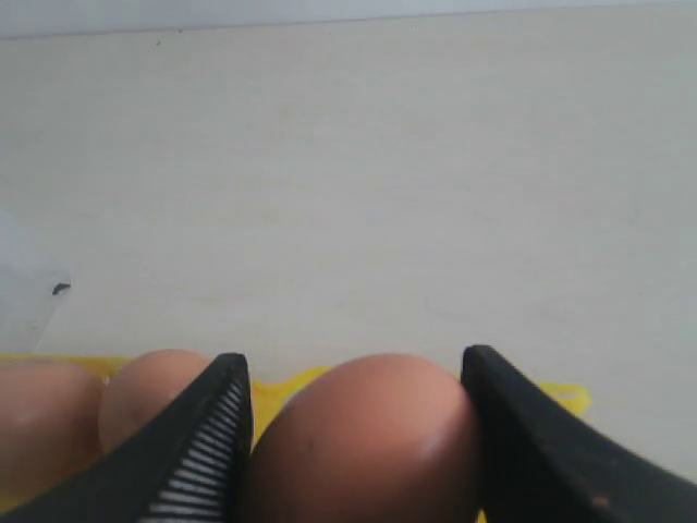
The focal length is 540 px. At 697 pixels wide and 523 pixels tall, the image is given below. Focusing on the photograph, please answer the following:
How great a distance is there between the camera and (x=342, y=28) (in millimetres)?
354

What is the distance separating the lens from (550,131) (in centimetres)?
28.7

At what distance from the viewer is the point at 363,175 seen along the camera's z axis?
0.283 meters

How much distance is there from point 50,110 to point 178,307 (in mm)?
176

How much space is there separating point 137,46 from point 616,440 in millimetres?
355

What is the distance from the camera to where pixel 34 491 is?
0.160m

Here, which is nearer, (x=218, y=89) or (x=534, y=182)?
(x=534, y=182)

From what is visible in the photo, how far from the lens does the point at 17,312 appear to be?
0.255 m

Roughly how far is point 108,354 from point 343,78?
20.1 cm

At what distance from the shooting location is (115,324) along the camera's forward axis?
0.249 metres

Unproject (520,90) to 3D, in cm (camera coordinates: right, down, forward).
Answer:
(9.8, -8.5, 30.6)

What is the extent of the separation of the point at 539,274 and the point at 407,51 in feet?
0.556

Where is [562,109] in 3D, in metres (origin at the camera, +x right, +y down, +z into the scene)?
(0.118, -0.072, 0.295)

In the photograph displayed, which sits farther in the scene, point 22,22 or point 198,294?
point 22,22

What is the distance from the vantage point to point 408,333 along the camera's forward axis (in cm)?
23.2

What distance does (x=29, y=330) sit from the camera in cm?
25.0

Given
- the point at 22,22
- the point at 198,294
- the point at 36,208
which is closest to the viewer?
the point at 198,294

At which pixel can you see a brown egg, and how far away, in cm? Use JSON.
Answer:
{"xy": [364, 435], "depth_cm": 9.2}
